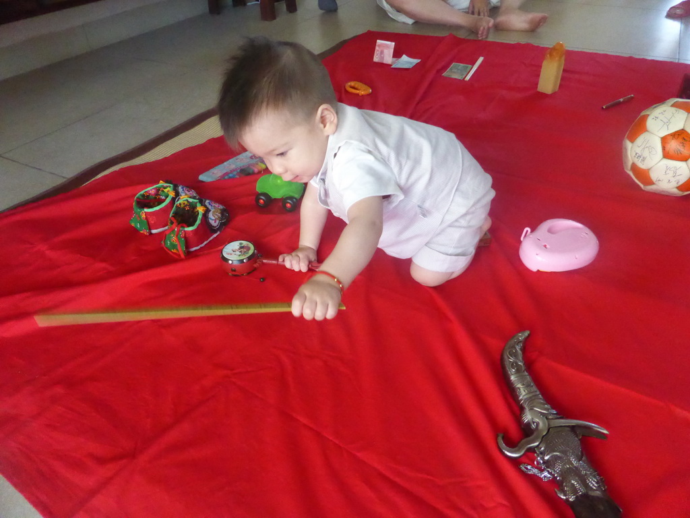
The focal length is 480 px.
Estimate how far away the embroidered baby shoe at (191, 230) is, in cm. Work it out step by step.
Edges: (202, 198), (182, 257)
True size across the line of sight ≈ 14.0 cm
Size in the image = √((202 - 182)² + (257 - 198)²) = 62 px
Distance = focal length · true size / size in the image = 480 · 14.0 / 62 = 108.4 cm
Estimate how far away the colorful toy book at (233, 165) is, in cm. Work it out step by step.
Edges: (198, 178), (264, 163)
True size across the line of sight ≈ 18.4 cm
Size in the image = √((264 - 198)² + (178 - 163)²) = 68 px
Distance = focal length · true size / size in the image = 480 · 18.4 / 68 = 129.9 cm
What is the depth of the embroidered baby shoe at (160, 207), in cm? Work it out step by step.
Edges: (182, 185), (138, 231)
True size across the line of sight ≈ 14.7 cm
Size in the image = √((182 - 138)² + (231 - 185)²) = 64 px
Distance = focal length · true size / size in the image = 480 · 14.7 / 64 = 110.2 cm
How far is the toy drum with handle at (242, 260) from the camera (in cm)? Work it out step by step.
Edges: (220, 257), (259, 257)
True size across the line of sight ≈ 8.0 cm
Size in the image = 259 - 220 = 39 px
Distance = focal length · true size / size in the image = 480 · 8.0 / 39 = 98.5 cm
